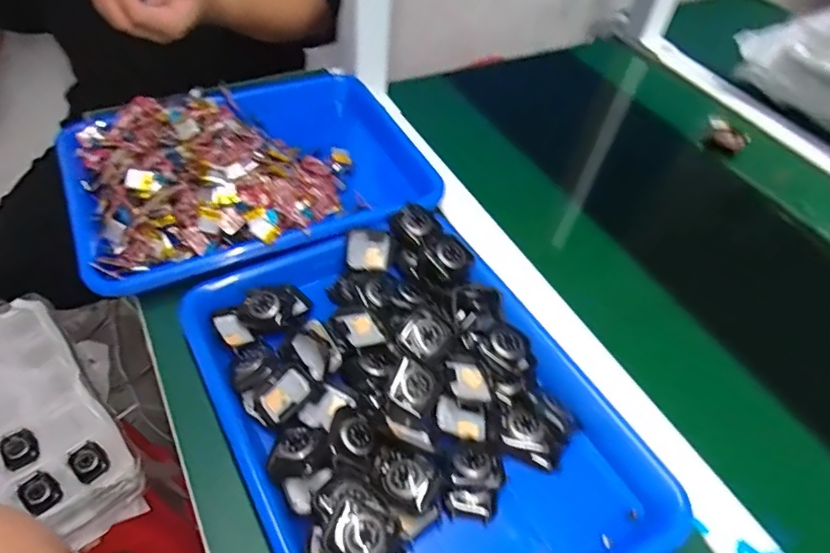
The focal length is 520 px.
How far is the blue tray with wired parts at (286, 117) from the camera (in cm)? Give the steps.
Endpoints: (74, 247), (439, 174)
Real span ≈ 37.7 cm
Span in pixels = √((439 - 74)² + (247 - 174)²) = 372 px
Distance = focal length × real span / span in pixels = 520 × 37.7 / 372 = 52.7 cm
